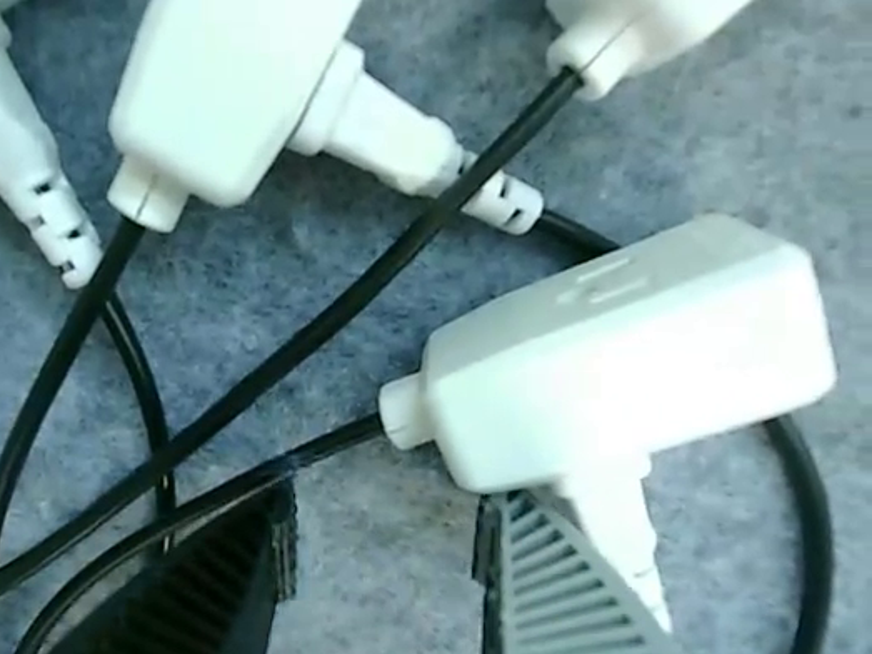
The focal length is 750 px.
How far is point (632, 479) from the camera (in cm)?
10.3
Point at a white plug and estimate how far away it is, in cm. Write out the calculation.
Position in the image: (214, 99)
Opposite edges: (112, 115), (427, 115)
Size in pixels = 427 − 112 = 315 px
True size ≈ 4.0 cm
Distance = focal length × true size ÷ size in pixels = 750 × 4.0 ÷ 315 = 9.5 cm
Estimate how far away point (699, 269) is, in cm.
9.1
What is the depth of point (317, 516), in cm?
13.1
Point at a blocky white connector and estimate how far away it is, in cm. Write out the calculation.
Position in the image: (681, 337)
Opposite edges: (530, 486), (737, 220)
Size in pixels = √((737 − 530)² + (486 − 220)²) = 337 px
True size ≈ 4.4 cm
Distance = focal length × true size ÷ size in pixels = 750 × 4.4 ÷ 337 = 9.8 cm
